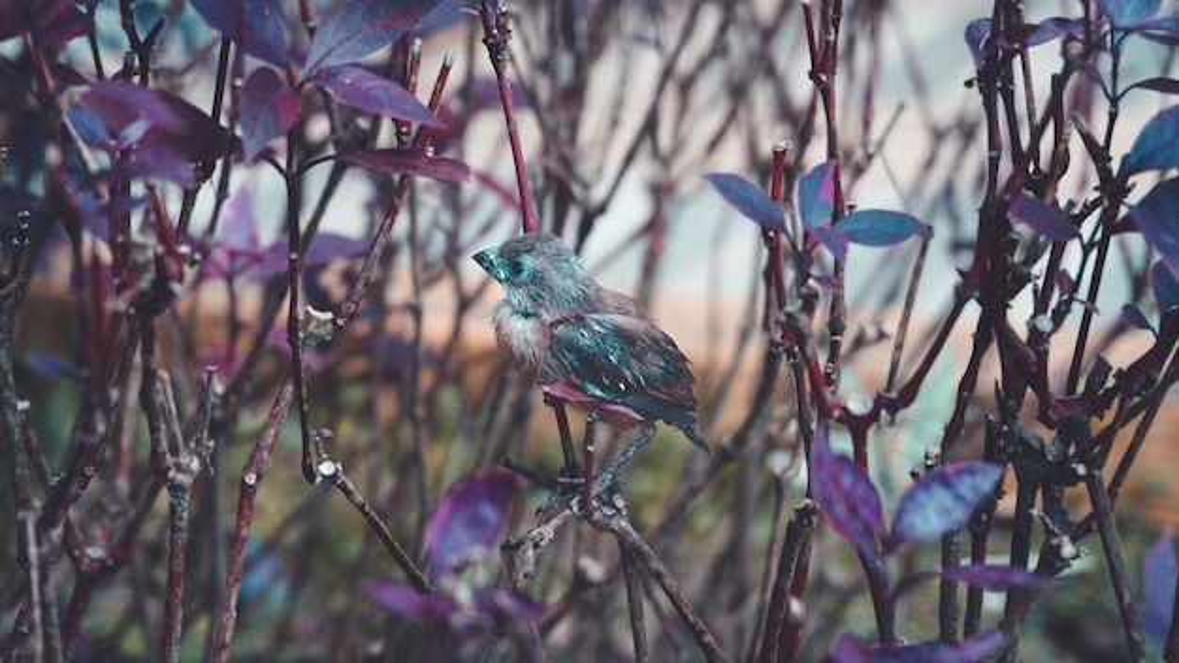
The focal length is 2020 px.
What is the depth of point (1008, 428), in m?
0.662
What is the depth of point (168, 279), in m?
0.583
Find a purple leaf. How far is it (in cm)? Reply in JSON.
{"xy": [161, 117], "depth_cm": 59.0}
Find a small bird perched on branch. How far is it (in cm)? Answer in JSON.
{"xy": [588, 339], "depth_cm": 68.8}
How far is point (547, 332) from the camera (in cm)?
69.2
